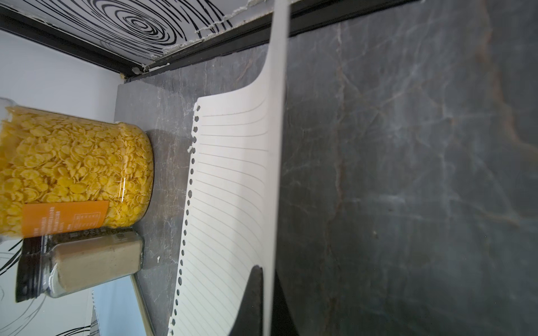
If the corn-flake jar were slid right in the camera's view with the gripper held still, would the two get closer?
yes

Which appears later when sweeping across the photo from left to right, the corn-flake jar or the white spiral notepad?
the white spiral notepad

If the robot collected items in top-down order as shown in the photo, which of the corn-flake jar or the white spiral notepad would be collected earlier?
the corn-flake jar

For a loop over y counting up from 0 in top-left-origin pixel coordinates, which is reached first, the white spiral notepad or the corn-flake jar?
the corn-flake jar

